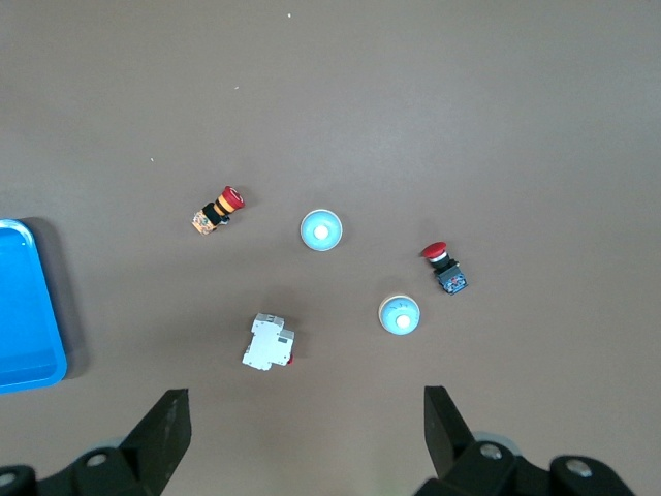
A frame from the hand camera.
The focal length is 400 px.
The estimated depth of pixel (251, 177) from the camera is 60.7 centimetres.
The distance between the lens and pixel (373, 251) is 62.7 centimetres.
The distance from the camera to pixel (542, 285) is 63.9 centimetres.
